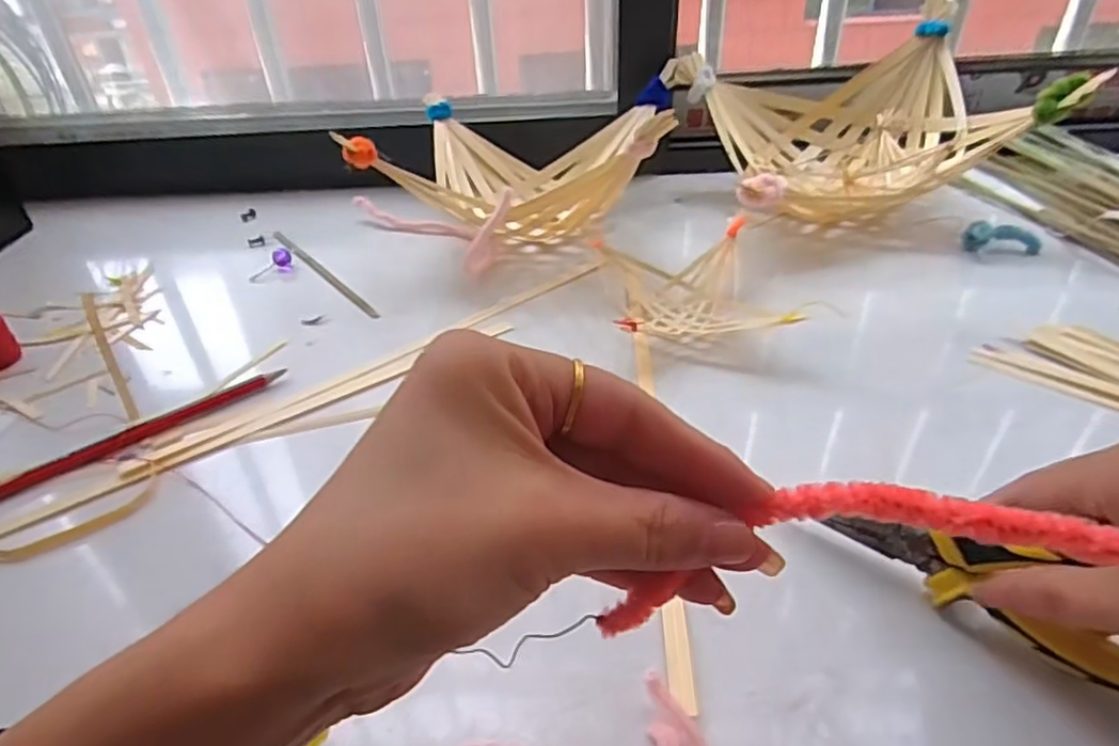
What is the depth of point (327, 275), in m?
0.519
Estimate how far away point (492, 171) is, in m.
0.472
